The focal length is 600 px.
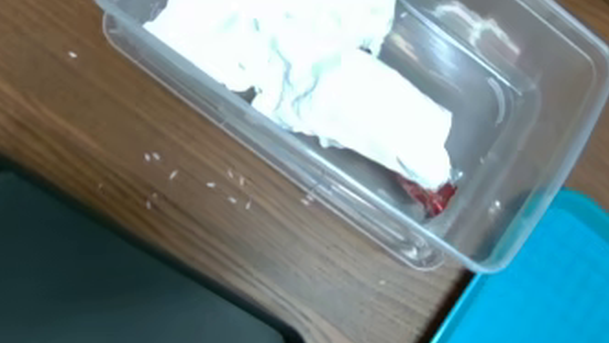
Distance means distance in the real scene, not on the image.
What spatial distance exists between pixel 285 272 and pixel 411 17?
0.229 m

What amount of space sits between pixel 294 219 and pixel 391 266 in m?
0.087

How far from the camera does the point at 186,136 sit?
45.2 centimetres

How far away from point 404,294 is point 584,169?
19.7 cm

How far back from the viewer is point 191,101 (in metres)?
0.454

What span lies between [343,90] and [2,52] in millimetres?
248

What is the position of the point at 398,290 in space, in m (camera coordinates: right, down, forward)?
(0.075, 0.095, 0.470)

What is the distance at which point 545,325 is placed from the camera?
0.488 metres

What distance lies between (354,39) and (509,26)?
115 mm

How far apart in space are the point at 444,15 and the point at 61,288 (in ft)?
1.176

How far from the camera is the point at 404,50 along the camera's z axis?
0.484 metres

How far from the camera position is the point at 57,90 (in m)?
0.439

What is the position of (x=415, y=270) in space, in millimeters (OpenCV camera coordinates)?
(89, 79, 474)

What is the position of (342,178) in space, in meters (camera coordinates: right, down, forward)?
(0.024, 0.005, 0.374)

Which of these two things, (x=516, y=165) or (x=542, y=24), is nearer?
(x=542, y=24)

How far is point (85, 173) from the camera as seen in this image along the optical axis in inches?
17.14

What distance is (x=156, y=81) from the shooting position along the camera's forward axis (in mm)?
452

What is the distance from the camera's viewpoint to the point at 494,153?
1.605ft

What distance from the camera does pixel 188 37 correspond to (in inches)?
17.52

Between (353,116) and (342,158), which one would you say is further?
(342,158)
